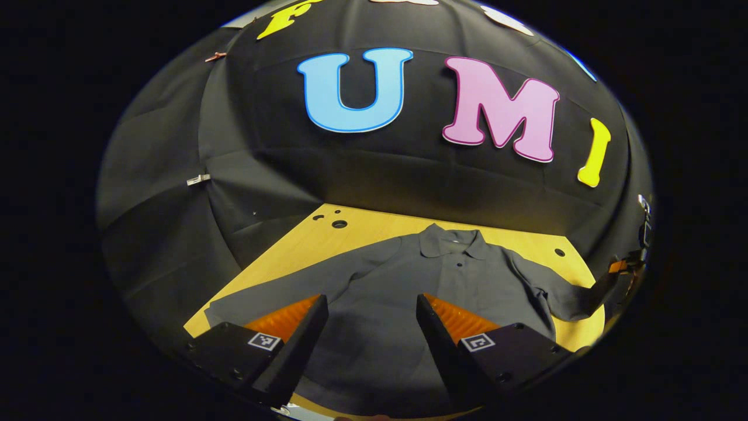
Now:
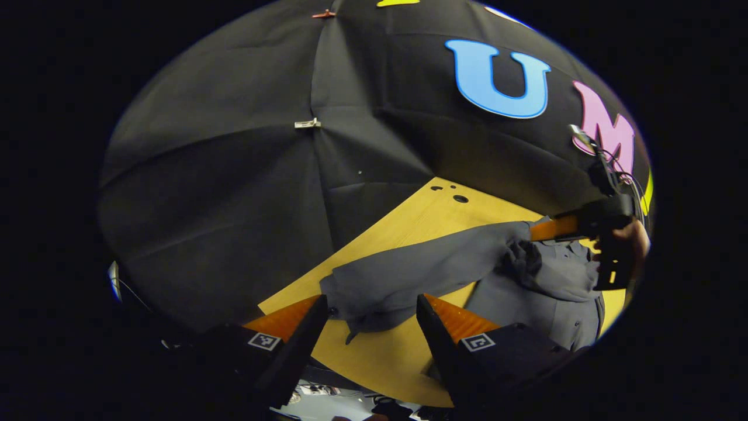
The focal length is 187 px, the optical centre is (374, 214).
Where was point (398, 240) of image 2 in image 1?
[263, 277]
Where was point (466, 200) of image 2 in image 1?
[345, 224]
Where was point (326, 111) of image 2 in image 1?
[212, 162]
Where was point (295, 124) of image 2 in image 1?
[188, 182]
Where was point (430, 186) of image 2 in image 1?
[313, 216]
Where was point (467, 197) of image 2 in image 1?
[348, 220]
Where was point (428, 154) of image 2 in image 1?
[309, 184]
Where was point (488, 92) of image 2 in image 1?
[337, 111]
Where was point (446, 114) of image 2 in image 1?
[307, 144]
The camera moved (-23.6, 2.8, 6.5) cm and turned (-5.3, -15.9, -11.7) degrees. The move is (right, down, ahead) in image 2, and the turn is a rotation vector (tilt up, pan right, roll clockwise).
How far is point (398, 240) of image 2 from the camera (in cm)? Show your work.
Match in image 1: (263, 277)
Lens distortion: too large to triangulate
Depth by eye ~ 39.6 cm
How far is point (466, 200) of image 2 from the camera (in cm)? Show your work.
Match in image 1: (345, 224)
Lens distortion: too large to triangulate
Depth by eye ~ 57.6 cm
